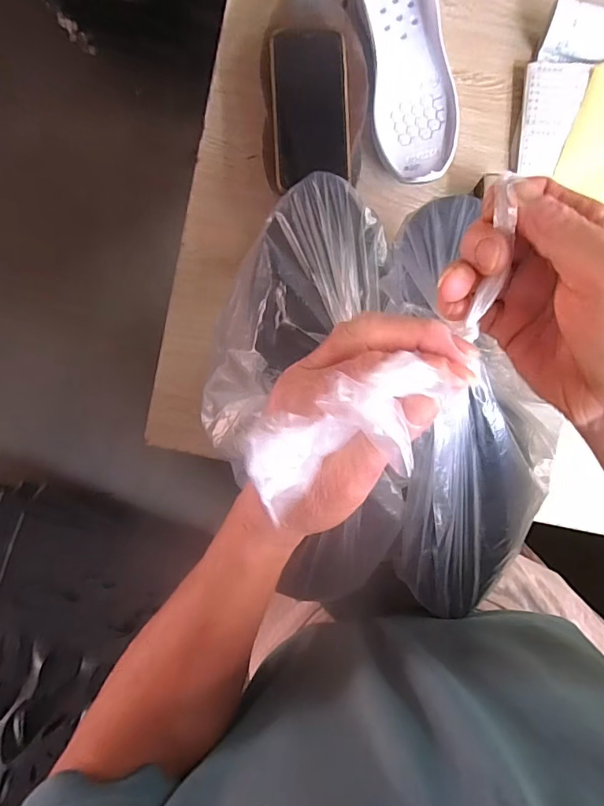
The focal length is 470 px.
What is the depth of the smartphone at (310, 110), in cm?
49.8
